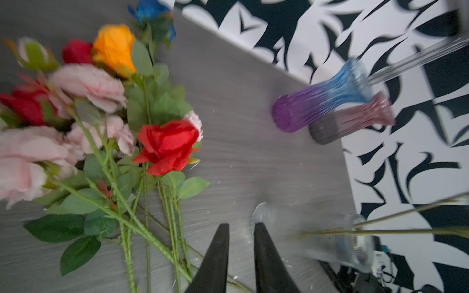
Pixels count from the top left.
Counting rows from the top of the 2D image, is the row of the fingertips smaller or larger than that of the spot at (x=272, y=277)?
smaller
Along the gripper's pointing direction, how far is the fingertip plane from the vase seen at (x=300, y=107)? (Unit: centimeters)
35.2 centimeters
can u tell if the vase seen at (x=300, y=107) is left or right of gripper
right
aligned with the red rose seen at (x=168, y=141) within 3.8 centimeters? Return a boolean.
false
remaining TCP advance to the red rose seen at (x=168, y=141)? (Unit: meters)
0.126 meters
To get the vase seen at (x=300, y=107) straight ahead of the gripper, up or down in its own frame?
down
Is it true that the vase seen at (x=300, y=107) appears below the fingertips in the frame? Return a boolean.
false
